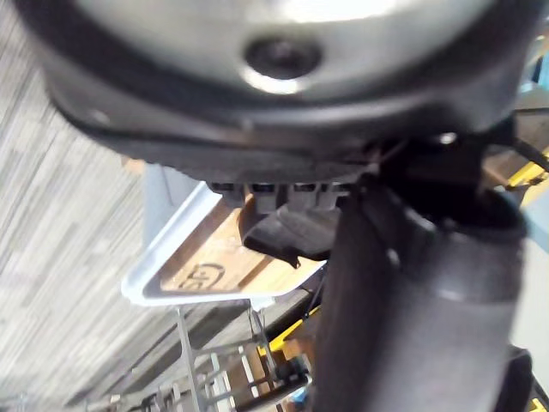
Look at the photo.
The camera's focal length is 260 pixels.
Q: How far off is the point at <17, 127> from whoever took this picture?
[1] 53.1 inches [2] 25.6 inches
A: 2
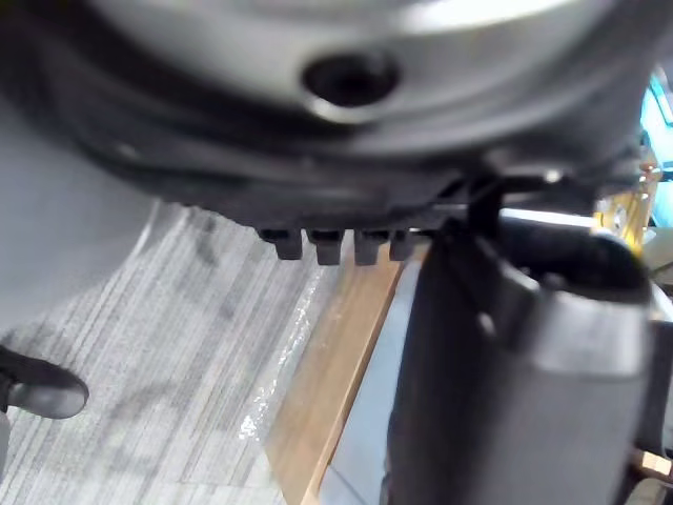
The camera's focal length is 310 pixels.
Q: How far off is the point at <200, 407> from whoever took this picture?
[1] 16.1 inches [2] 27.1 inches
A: 2
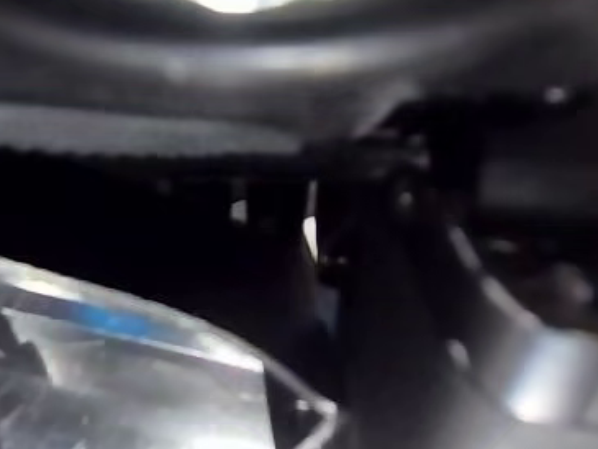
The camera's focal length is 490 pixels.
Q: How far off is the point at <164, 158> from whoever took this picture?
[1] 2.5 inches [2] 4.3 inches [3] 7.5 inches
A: 1
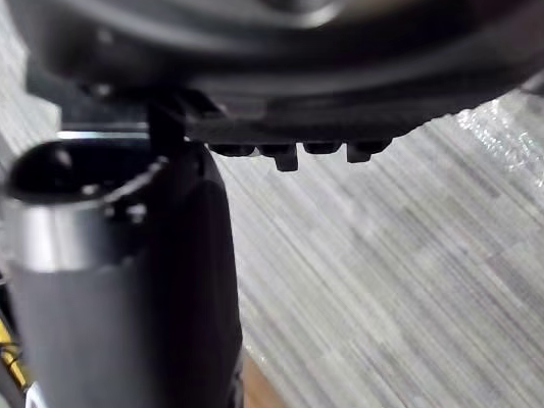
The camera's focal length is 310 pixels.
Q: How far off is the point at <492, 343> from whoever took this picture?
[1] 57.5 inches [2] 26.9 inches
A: 2
